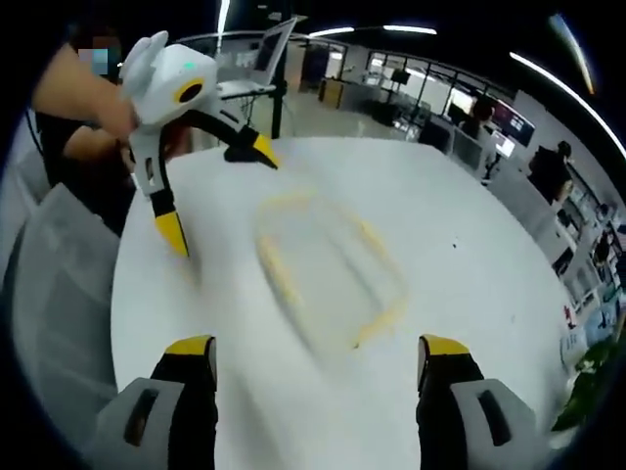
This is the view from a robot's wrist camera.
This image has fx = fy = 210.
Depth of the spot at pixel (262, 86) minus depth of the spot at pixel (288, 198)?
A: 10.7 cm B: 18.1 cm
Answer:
A
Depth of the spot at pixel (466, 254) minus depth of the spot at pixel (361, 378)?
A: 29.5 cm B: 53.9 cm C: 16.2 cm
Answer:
C
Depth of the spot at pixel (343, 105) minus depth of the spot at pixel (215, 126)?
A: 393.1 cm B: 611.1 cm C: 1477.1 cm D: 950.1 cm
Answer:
A
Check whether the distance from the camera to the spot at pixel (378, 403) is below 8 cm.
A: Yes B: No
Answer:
B
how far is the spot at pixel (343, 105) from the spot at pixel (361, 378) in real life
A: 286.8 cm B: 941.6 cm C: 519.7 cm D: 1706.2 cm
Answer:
C
